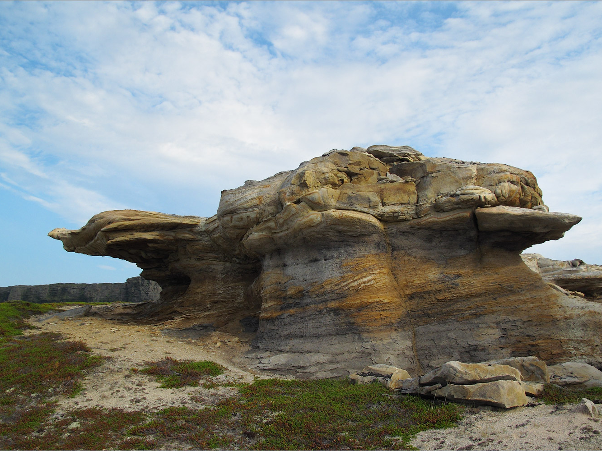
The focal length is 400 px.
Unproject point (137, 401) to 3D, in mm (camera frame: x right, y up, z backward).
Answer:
(-5530, -5956, -13535)

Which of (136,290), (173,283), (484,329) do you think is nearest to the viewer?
(484,329)

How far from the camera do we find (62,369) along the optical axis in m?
15.7

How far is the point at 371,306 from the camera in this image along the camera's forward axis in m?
17.4

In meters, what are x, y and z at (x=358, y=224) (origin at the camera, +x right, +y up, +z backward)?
(2.66, 0.03, -18.26)

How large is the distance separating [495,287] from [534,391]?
5.45m

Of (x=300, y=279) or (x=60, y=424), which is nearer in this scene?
(x=60, y=424)

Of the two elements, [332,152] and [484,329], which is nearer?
[484,329]

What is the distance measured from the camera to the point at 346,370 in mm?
16299

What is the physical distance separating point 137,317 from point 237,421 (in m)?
18.2

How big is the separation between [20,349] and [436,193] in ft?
66.2

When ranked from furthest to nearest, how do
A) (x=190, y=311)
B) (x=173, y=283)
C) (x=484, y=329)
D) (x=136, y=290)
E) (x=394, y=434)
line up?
1. (x=136, y=290)
2. (x=173, y=283)
3. (x=190, y=311)
4. (x=484, y=329)
5. (x=394, y=434)

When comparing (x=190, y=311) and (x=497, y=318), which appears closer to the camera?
(x=497, y=318)

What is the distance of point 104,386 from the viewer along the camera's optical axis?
580 inches

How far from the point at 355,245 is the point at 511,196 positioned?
7347 mm

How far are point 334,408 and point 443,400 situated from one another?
128 inches

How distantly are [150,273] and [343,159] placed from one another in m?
16.6

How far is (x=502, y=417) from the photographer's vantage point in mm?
10329

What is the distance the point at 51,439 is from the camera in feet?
35.8

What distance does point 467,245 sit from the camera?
17.5 meters

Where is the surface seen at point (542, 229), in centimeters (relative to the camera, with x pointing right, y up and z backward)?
(1006, -16, -1642)

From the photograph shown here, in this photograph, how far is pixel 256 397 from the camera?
13634 mm

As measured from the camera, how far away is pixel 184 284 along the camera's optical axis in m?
28.8
